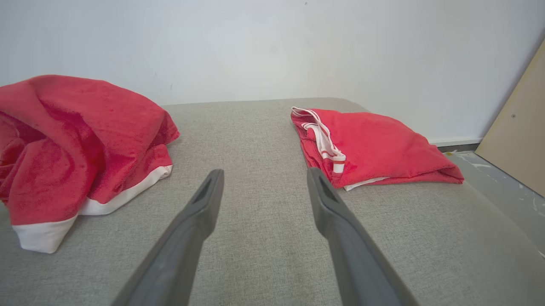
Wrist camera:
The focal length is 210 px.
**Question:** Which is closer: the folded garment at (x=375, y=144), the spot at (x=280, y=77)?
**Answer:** The folded garment at (x=375, y=144).

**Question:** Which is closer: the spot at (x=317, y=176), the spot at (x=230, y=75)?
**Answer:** The spot at (x=317, y=176).

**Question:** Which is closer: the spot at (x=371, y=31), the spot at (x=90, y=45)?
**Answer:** The spot at (x=90, y=45).

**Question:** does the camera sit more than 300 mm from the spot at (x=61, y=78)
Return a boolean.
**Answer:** False

